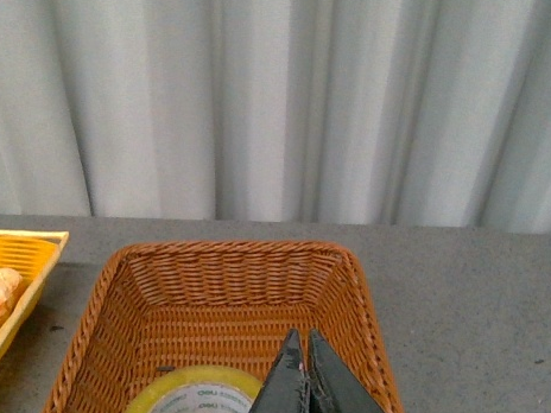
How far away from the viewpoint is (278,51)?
540mm

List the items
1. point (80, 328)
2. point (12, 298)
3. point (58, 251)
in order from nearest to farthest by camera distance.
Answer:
point (80, 328) → point (12, 298) → point (58, 251)

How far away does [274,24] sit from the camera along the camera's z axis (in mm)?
526

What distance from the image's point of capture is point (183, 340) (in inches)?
16.97

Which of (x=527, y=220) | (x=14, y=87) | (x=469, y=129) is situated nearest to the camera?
(x=14, y=87)

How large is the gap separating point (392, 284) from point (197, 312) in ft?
0.737

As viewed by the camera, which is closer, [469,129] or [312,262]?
[312,262]

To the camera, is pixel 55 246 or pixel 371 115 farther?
pixel 371 115

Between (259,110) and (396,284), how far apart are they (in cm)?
26.1

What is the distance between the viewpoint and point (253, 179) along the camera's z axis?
24.96 inches

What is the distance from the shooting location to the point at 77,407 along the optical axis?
321 mm

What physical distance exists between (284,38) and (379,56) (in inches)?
4.37

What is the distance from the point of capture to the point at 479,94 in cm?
57.3

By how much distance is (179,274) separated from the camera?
47.3 cm

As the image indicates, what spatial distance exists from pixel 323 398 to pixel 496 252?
600 mm

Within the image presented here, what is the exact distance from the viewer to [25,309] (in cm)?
39.7

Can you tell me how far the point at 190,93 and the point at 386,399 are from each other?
1.314 ft

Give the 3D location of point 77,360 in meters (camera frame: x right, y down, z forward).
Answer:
(-0.148, 0.115, 0.340)

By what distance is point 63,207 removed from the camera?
63.5 centimetres

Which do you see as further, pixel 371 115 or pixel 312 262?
pixel 371 115

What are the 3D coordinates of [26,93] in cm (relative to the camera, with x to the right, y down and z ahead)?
(-28.9, -13.2, 54.1)

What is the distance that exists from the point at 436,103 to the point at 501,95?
7.3 centimetres

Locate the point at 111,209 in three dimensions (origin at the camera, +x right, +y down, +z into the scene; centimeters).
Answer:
(-23.0, 0.4, 65.0)
